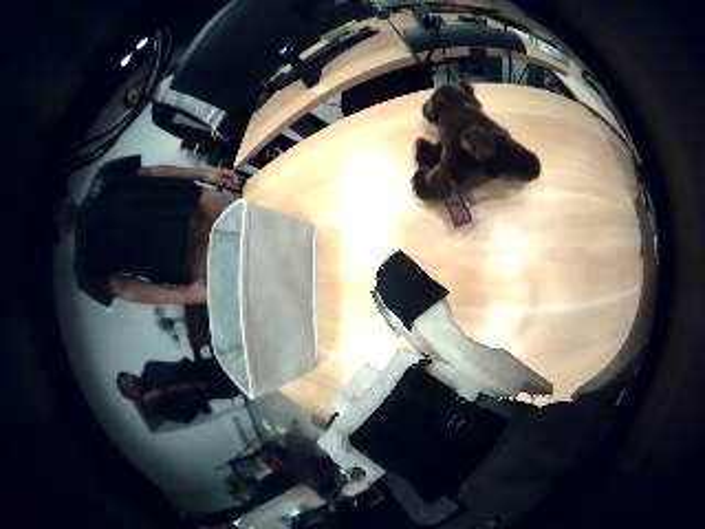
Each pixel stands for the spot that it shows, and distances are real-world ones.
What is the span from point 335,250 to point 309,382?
0.324 m

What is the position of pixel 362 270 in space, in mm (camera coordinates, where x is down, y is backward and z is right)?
(17, -286, 22)

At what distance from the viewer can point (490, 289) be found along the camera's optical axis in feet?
0.587

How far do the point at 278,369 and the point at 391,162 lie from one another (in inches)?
16.48

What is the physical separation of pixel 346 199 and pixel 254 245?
18.9cm

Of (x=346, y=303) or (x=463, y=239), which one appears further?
(x=346, y=303)

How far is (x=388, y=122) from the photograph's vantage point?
27.3cm

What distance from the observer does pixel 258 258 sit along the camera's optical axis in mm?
236

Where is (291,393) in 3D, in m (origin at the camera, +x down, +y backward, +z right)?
(0.380, -0.376, -0.164)

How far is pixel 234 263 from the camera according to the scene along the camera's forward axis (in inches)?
15.28

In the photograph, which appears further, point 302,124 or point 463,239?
point 302,124

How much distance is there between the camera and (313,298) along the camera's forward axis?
0.334 metres

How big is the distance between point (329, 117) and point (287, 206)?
1.524 metres

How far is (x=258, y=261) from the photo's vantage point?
235 millimetres

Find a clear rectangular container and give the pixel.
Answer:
(265, 298)

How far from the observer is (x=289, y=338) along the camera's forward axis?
0.893 ft

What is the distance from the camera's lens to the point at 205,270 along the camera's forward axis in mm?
496

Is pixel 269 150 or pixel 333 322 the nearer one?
pixel 333 322
